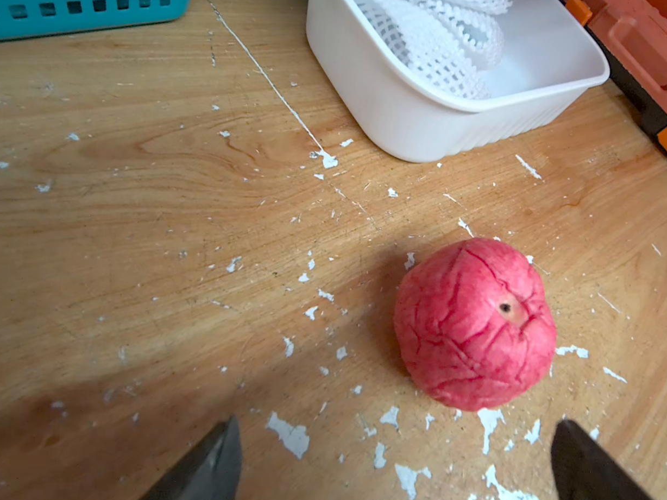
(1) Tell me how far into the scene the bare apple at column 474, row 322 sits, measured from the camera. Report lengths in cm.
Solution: 13.1
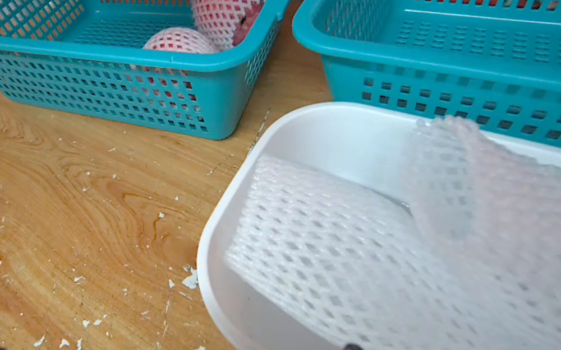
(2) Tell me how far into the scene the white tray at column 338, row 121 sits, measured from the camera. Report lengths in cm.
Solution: 26.6
